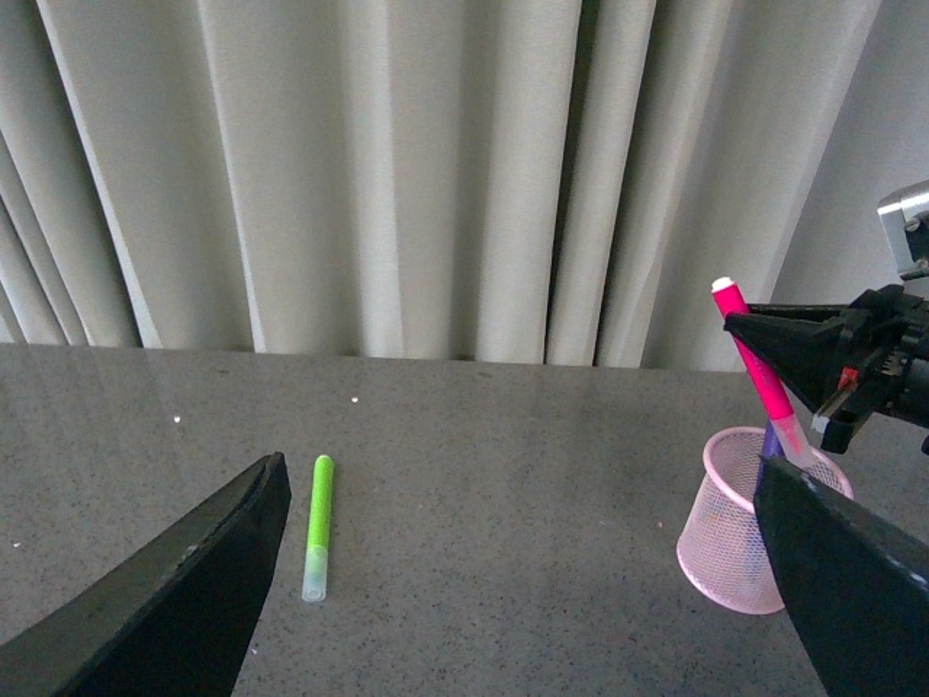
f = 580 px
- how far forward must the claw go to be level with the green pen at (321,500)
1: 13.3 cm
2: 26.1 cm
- 2
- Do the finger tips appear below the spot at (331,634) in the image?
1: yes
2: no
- 2
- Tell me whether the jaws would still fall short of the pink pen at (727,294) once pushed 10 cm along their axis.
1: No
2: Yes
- 2
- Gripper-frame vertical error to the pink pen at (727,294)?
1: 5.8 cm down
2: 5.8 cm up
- 1
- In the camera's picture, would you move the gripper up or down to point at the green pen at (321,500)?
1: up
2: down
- 2
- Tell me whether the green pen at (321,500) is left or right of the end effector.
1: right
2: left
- 2
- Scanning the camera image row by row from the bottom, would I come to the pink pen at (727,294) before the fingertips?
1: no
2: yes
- 1
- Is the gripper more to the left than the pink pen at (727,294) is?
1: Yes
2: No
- 1
